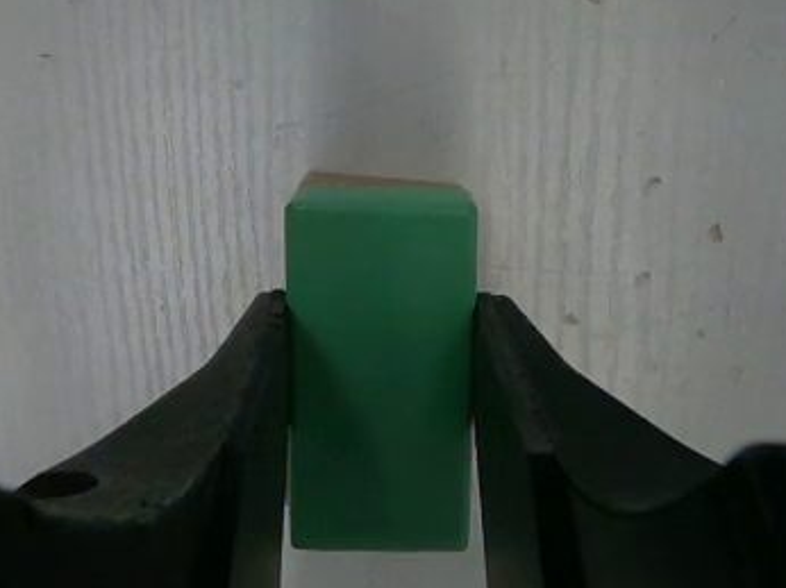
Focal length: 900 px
- How far must I translate sideways so my jaws align with the green brick?
- 0.2 centimeters to the left
